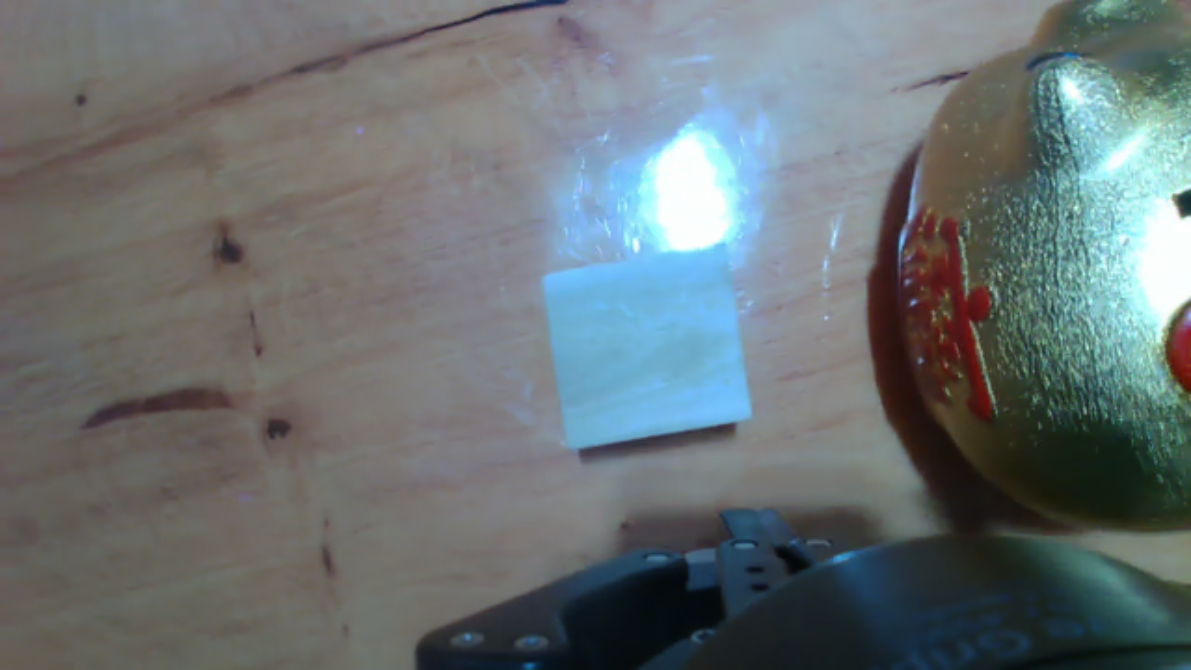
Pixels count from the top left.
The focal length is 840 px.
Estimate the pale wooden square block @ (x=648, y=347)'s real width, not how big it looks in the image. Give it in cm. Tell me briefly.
6.0 cm wide.

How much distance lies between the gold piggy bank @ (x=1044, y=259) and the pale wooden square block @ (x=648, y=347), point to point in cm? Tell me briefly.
roughly 11.4 cm

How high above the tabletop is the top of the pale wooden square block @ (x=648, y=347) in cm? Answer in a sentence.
It reaches 5.9 cm.

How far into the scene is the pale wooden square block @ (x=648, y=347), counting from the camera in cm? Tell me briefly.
Depth: 26.8 cm.

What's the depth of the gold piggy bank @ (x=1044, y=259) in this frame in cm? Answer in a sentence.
It's about 21.8 cm away.

